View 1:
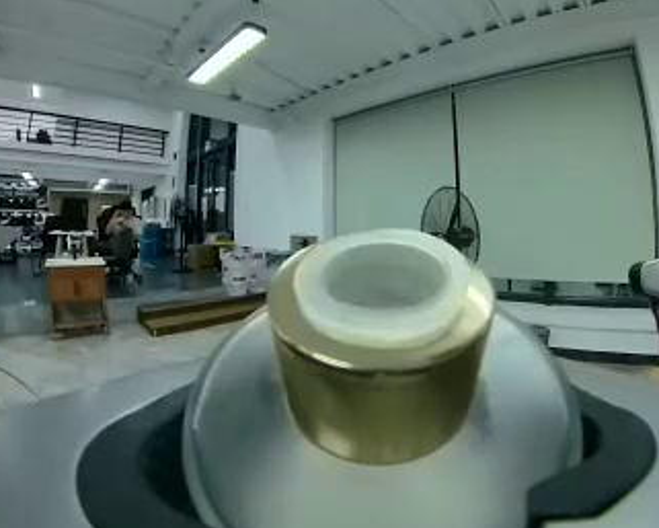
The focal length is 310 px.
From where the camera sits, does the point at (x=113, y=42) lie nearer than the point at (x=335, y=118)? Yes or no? Yes.
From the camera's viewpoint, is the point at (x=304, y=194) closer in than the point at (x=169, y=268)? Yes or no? Yes.
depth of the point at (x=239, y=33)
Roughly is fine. Roughly 1.8 m.
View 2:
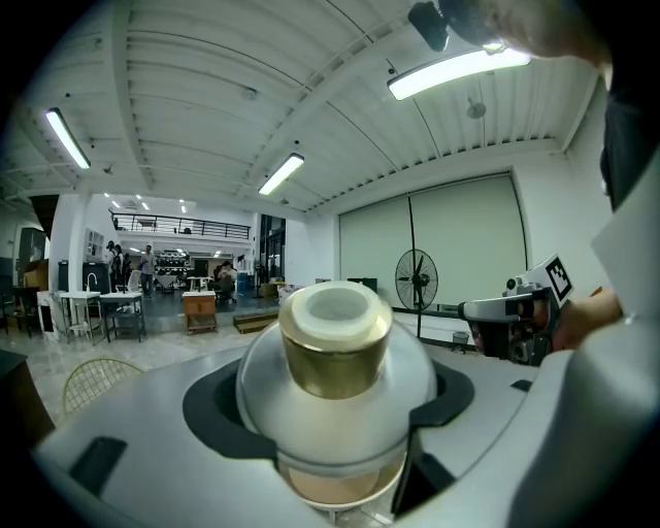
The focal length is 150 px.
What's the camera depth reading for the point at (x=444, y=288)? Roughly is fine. Roughly 2.2 m.
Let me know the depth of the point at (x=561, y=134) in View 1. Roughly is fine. Roughly 2.1 m.
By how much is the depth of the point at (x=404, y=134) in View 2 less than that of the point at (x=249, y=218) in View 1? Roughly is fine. 3.6 m.
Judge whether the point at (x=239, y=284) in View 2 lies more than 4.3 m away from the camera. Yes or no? Yes.
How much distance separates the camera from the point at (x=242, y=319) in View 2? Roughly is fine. Roughly 3.0 m.
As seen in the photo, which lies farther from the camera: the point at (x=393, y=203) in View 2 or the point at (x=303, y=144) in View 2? The point at (x=393, y=203) in View 2.
